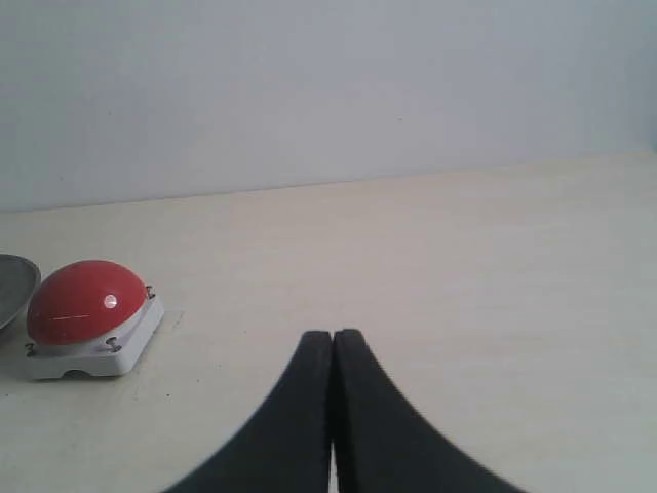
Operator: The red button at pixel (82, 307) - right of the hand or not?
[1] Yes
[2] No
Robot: 2
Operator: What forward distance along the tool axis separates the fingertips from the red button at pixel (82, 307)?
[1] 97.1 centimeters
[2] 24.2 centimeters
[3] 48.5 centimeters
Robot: 2
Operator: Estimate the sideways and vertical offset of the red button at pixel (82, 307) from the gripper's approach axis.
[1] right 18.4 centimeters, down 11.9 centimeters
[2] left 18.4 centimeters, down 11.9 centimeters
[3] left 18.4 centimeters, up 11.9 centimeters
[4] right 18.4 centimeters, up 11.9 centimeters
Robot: 2
